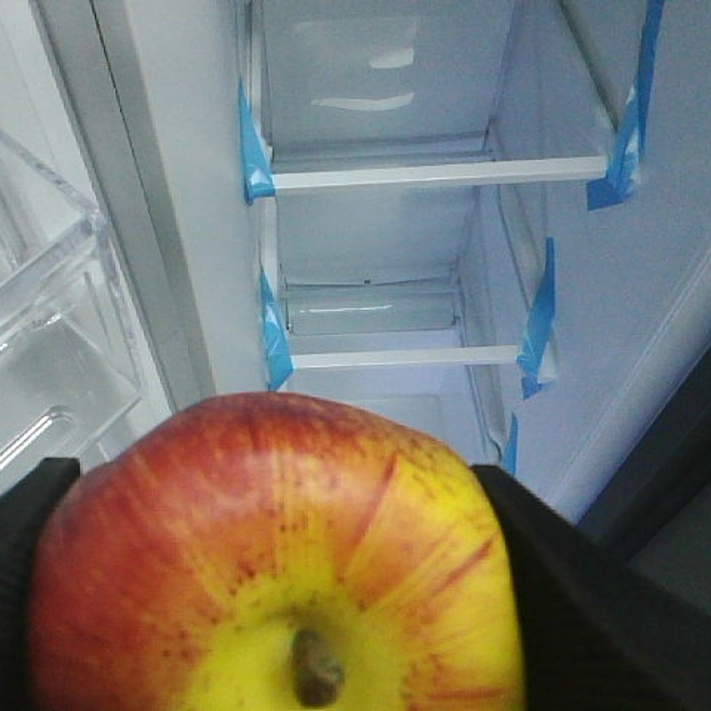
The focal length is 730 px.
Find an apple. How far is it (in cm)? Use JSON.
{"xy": [285, 551], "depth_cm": 8.5}
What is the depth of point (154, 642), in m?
0.068
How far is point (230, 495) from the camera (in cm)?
8.7
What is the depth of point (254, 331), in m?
0.663
